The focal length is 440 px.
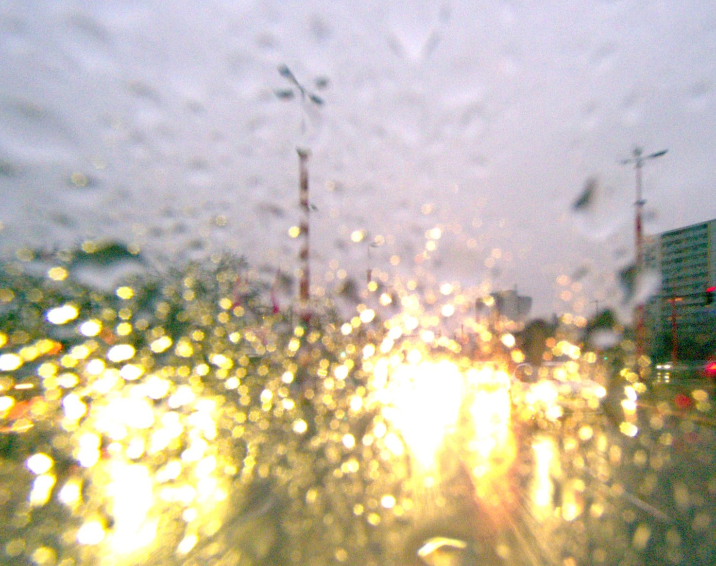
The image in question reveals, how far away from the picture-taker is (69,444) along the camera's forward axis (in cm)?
1039

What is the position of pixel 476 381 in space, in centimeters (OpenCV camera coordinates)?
(731, 594, 2573)

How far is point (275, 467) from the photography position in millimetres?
7197

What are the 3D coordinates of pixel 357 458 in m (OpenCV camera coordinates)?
(0.00, 3.10, 7.54)

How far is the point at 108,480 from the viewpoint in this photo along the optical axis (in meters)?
6.94

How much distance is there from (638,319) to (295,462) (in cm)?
2236

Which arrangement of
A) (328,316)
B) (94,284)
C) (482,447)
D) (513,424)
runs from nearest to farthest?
(482,447), (513,424), (94,284), (328,316)

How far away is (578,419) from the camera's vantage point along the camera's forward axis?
1033 centimetres

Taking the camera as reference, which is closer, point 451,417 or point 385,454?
point 385,454

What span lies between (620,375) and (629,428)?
13304mm

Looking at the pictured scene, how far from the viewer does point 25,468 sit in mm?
8031

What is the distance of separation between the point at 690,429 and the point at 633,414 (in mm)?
2970

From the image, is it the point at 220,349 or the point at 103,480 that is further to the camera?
the point at 220,349

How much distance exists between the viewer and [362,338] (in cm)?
7199

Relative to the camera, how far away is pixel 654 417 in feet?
34.2

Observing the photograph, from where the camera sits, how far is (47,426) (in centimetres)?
1342

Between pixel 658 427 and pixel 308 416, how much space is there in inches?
358

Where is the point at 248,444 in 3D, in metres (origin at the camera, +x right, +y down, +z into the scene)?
(-2.30, 3.46, 9.38)

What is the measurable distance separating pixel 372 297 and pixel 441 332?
2352cm

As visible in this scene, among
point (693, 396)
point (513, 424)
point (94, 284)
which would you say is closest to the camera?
point (513, 424)

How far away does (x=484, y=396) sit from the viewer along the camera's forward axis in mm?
25055

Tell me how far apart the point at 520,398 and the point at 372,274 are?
30620 millimetres

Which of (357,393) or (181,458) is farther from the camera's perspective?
(357,393)
